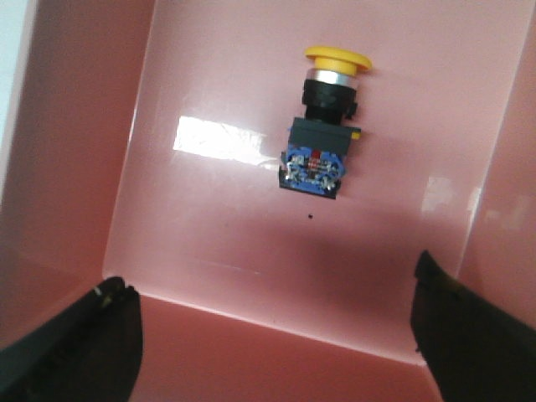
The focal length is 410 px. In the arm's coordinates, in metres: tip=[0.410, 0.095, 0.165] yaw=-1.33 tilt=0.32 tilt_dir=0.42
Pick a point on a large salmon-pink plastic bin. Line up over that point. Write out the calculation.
Large salmon-pink plastic bin: at (276, 289)
Where the gripper would land: (286, 231)
Gap right in the image ≈ -0.007 m
Gap up in the image ≈ -0.036 m
Image right, in the arm's axes = (cos(yaw), sin(yaw)) = (cos(-1.33), sin(-1.33)) = (0.238, -0.971)
Image up, in the arm's axes = (-sin(yaw), cos(yaw)) = (0.971, 0.238)
Move = gap right * image right + gap up * image up = -0.007 * (0.238, -0.971) + (-0.036) * (0.971, 0.238) = (-0.037, -0.002) m
New position = tip + move = (0.410, 0.095) + (-0.037, -0.002) = (0.373, 0.093) m
Distance to move = sqrt((-0.037)^2 + (-0.002)^2) = 0.037 m
Lined up before moving (within 0.02 m)? 0.037 >= 0.02, so no
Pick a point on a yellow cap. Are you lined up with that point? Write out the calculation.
Yellow cap: at (333, 59)
Where the gripper would land: (286, 231)
Gap right in the image ≈ 0.027 m
Gap up in the image ≈ 0.095 m
Image right, in the arm's axes = (cos(yaw), sin(yaw)) = (cos(-1.33), sin(-1.33)) = (0.238, -0.971)
Image up, in the arm's axes = (-sin(yaw), cos(yaw)) = (0.971, 0.238)
Move = gap right * image right + gap up * image up = 0.027 * (0.238, -0.971) + 0.095 * (0.971, 0.238) = (0.099, -0.004) m
New position = tip + move = (0.410, 0.095) + (0.099, -0.004) = (0.509, 0.091) m
Distance to move = sqrt(0.099^2 + (-0.004)^2) = 0.099 m
Lined up (within 0.02 m)? 0.099 >= 0.02, so no
